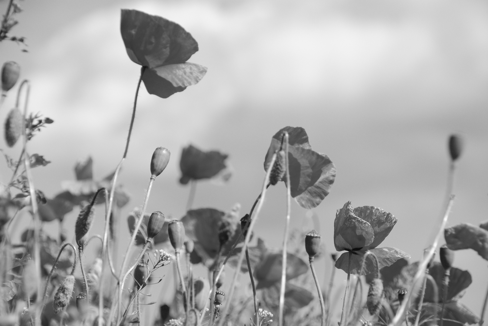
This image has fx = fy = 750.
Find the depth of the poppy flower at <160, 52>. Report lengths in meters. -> about 0.41 m
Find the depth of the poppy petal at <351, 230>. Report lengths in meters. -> about 0.42 m
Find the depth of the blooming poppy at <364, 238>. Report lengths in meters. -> about 0.41 m
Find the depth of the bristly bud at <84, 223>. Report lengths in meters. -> about 0.38 m
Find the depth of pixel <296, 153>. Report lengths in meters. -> about 0.39 m
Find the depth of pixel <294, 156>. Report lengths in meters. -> about 0.39 m
